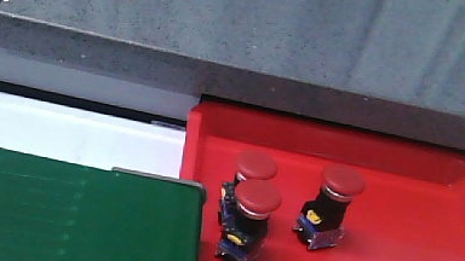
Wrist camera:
To grasp the red-capped button seen at (259, 198), what opening width is needed, in cm? -> It's about 3.5 cm across.
Along the viewing direction, how far away is the red tray, in cm? -> Looks like 57.6 cm.
Let me know the depth of the red-capped button seen at (259, 198). Measure in cm. -> Around 47.8 cm.
